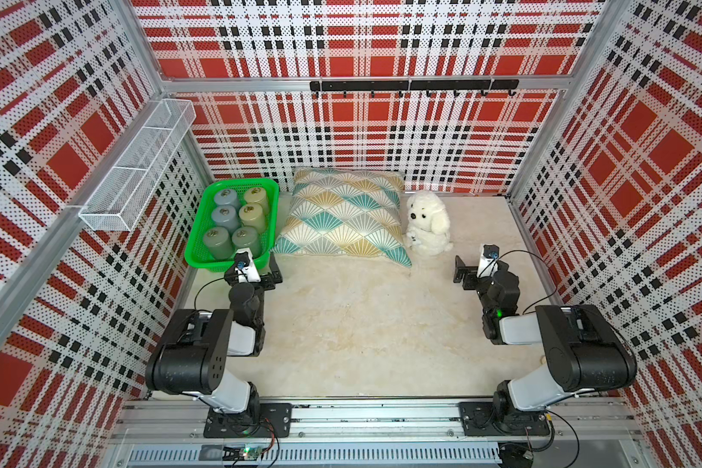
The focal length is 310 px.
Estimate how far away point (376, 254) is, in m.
0.947
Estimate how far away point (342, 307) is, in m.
0.945
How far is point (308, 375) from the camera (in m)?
0.825
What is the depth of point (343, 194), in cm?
100.0
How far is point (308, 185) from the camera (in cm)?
105.1
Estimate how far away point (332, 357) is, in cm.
85.3
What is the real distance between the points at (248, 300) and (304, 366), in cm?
27.8
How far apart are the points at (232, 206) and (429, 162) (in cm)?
73.9
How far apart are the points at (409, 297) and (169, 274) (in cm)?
74.6
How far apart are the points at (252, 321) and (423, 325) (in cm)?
47.7
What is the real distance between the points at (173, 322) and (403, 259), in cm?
61.7
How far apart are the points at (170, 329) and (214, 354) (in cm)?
9.3
